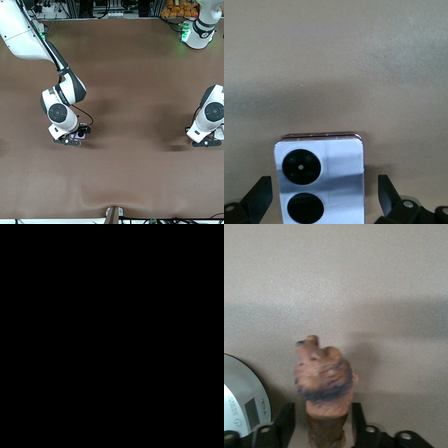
Before approaching the lion statue @ <323, 391>, the arm must first move 4 millimetres right and 45 millimetres up.
The lion statue @ <323, 391> appears at a camera distance of 103 millimetres.
